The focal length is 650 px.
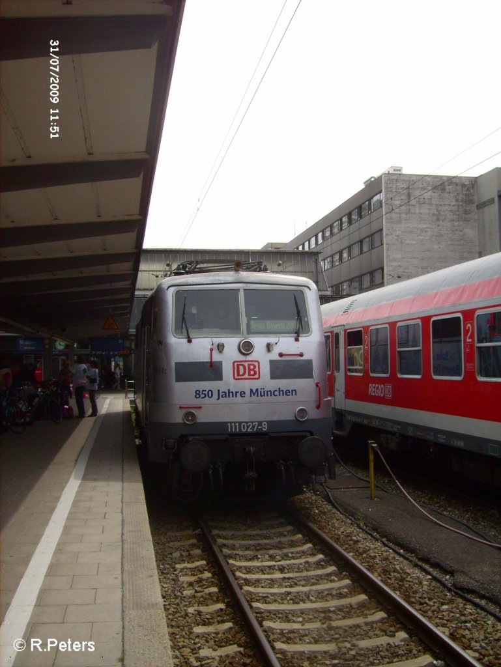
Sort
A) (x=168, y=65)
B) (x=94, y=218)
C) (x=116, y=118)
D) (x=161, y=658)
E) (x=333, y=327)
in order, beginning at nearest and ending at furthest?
(x=161, y=658), (x=168, y=65), (x=116, y=118), (x=94, y=218), (x=333, y=327)

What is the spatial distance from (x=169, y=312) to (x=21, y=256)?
4.01 meters

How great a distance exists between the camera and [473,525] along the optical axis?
24.5ft

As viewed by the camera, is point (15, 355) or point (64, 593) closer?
point (64, 593)

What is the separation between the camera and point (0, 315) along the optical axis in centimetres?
1495

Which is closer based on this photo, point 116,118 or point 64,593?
point 64,593

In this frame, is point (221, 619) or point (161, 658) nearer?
point (161, 658)

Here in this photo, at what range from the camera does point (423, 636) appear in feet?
14.7

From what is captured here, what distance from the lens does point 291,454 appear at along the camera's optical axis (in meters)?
7.55

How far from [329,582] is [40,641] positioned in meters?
2.80

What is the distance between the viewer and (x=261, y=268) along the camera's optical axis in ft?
29.9

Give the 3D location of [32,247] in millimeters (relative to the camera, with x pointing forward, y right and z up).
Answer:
(10164, -3434, 1358)

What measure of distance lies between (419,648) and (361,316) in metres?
8.08

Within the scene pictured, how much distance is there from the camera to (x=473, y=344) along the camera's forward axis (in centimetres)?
795

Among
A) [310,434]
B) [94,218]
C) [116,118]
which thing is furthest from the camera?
[94,218]

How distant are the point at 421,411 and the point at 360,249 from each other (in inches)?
1661

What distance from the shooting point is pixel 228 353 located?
7.57m

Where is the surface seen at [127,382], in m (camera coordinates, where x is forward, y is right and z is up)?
(23.97, -4.57, -1.80)

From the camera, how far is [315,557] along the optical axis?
20.6ft

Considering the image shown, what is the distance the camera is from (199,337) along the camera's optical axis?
7.61 meters

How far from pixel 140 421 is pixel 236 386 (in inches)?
202

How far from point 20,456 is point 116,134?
5993 millimetres

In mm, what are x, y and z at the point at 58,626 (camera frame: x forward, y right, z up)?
(3830, -1140, -1736)
